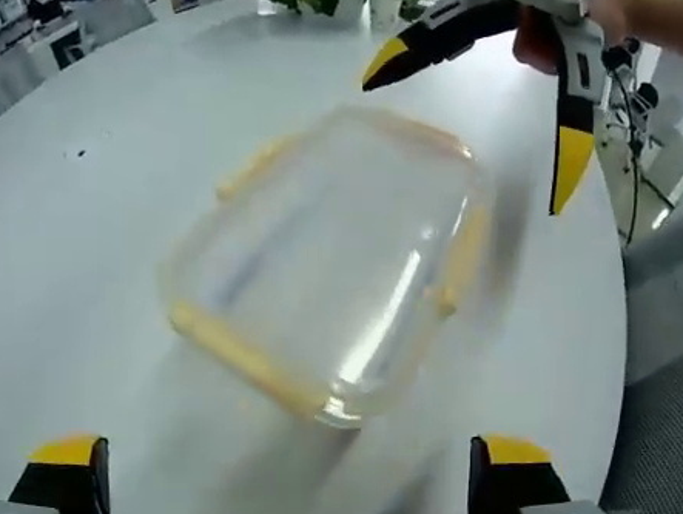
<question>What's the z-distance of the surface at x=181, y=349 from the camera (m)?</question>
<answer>Approx. 0.170 m.</answer>
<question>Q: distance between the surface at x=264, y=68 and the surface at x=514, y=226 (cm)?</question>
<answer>Approx. 38.1 cm.</answer>
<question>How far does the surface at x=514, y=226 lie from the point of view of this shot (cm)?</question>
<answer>Approx. 25.5 cm.</answer>
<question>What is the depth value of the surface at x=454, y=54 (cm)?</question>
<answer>Approx. 20.6 cm.</answer>
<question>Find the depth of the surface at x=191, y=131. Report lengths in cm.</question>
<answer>Approx. 29.9 cm.</answer>
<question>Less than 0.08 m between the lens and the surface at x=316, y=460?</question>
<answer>No.</answer>
